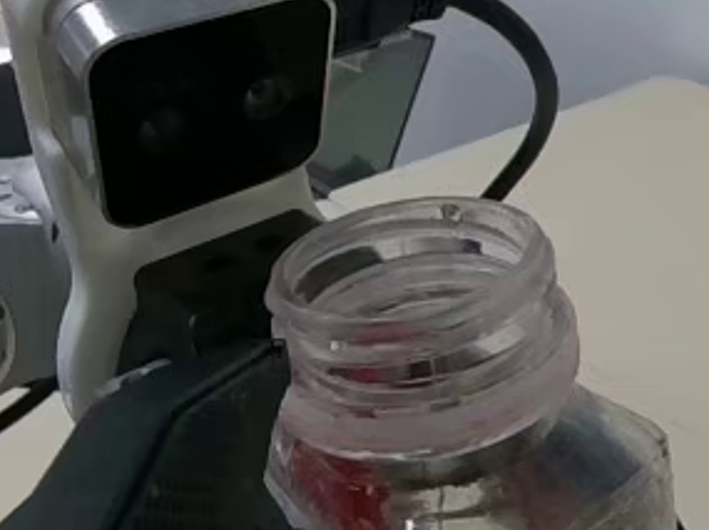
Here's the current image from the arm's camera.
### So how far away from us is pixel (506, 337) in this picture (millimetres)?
126 millimetres from the camera.

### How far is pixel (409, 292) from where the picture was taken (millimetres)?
About 133 millimetres.

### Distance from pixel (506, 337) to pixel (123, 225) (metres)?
I get 0.081 metres.

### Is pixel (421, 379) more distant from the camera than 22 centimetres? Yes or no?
no

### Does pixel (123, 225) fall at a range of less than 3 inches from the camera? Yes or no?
no

